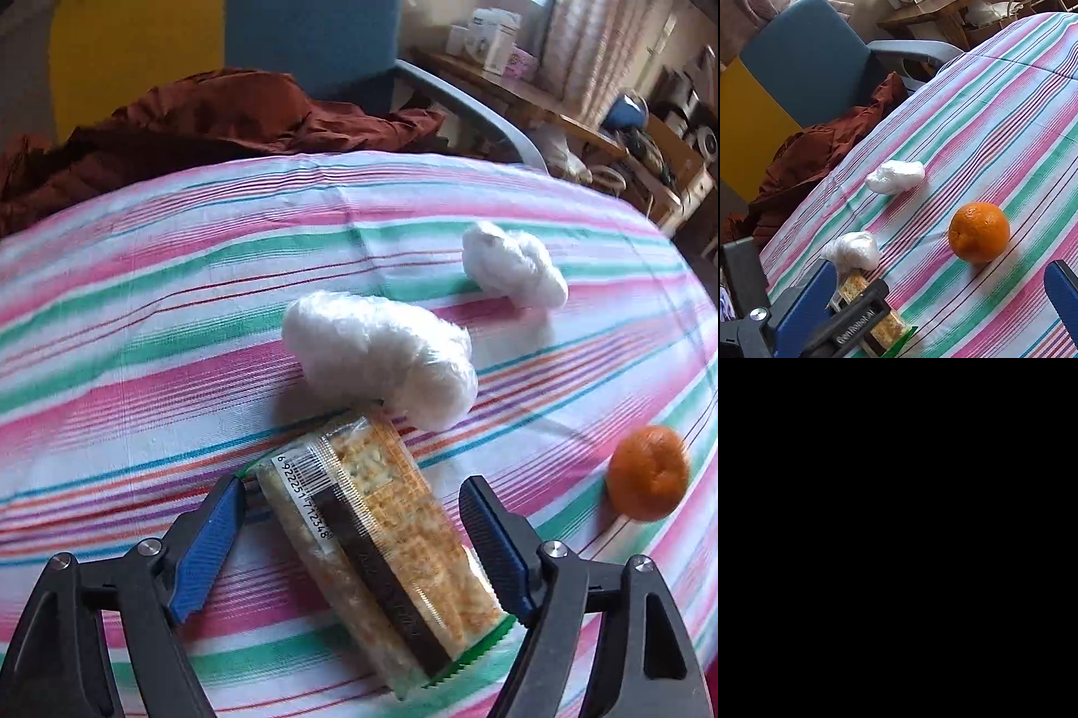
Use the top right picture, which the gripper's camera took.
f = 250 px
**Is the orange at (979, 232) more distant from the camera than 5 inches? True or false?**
True.

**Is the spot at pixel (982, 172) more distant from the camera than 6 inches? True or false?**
True.

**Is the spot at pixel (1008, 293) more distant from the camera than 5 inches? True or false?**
True.

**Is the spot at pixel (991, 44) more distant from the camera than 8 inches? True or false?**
True.

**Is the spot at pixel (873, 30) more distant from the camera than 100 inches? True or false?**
False.

